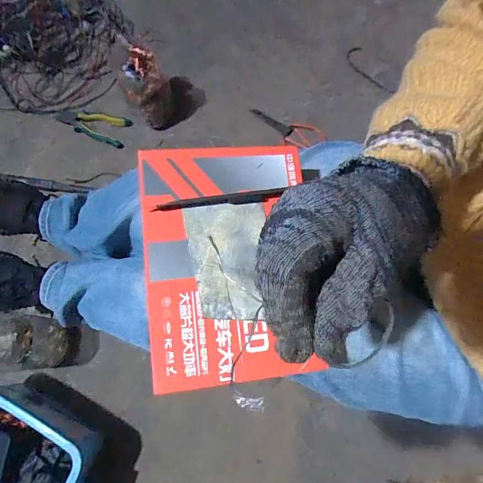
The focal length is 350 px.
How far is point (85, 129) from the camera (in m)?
0.839
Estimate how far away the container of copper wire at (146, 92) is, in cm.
77.2
